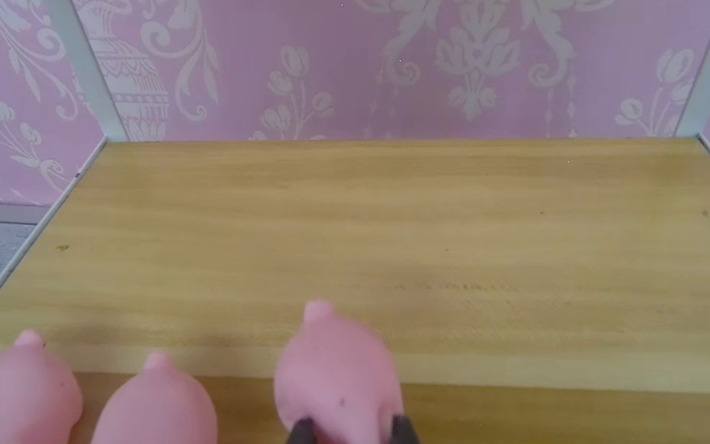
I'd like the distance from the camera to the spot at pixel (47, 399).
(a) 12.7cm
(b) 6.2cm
a
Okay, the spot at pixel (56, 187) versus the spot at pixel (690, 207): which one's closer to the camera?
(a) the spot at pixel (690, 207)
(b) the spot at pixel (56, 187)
a
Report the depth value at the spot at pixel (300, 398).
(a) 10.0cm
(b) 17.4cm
a
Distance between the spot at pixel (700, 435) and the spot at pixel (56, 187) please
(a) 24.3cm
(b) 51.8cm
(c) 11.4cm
b
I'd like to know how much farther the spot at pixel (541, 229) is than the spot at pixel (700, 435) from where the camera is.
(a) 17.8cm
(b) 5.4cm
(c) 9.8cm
b
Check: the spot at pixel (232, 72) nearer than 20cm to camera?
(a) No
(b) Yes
a
